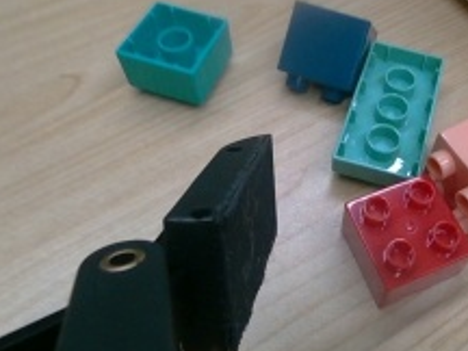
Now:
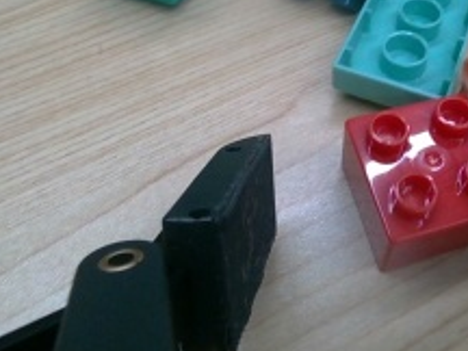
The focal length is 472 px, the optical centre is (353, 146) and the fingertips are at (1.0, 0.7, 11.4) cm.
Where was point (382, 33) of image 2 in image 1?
[365, 124]
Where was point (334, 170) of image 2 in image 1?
[335, 232]
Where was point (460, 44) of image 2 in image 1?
[423, 132]
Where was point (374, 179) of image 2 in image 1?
[367, 243]
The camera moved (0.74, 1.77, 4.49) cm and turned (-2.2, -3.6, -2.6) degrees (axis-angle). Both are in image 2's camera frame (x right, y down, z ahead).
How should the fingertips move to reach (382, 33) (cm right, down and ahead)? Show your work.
In image 1: (365, 124)
Lens distortion: small
With the camera's turn undone = (365, 124) rotated by (2.2, 3.6, 2.6) degrees = (396, 107)
Shift in y = 107 - 33 = 74 px
Pixels from centre = 107 - 146 = -39 px
Depth = (focal length × move down - pixels from centre × move ahead) / shift = (472 × 1.77 - (-39) × 4.49) / 74 = (835.44 - (-175.11)) / 74 = 1010.55 / 74 = 13.7 cm
Right of the camera = (x - centre x) × depth / focal length = (382 - 353) × 13.7 / 472 = 0.8 cm
Down from the camera = (y - centre y) × depth / focal length = (33 - 146) × 13.7 / 472 = -3.3 cm
Offset = (right, down, depth) - fingertips = (0.8, -3.3, 13.7) - (1.0, 0.7, 11.4) = (-0.2, -4.0, 2.3) cm
Between the fingers? no
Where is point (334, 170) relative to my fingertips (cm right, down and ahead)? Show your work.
In image 1: (335, 232)
Lens distortion: small
With the camera's turn undone = (335, 232) rotated by (2.2, 3.6, 2.6) degrees = (361, 213)
Shift in y = 213 - 170 = 43 px
Pixels from centre = 213 - 146 = 67 px
Depth = (focal length × move down - pixels from centre × move ahead) / shift = (472 × 1.77 - 67 × 4.49) / 43 = (835.44 - 300.83) / 43 = 534.61 / 43 = 12.4 cm
Right of the camera = (x - centre x) × depth / focal length = (334 - 353) × 12.4 / 472 = -0.5 cm
Down from the camera = (y - centre y) × depth / focal length = (170 - 146) × 12.4 / 472 = 0.6 cm
Offset = (right, down, depth) - fingertips = (-0.5, 0.6, 12.4) - (1.0, 0.7, 11.4) = (-1.5, -0.1, 1.0) cm
Between the fingers? maybe
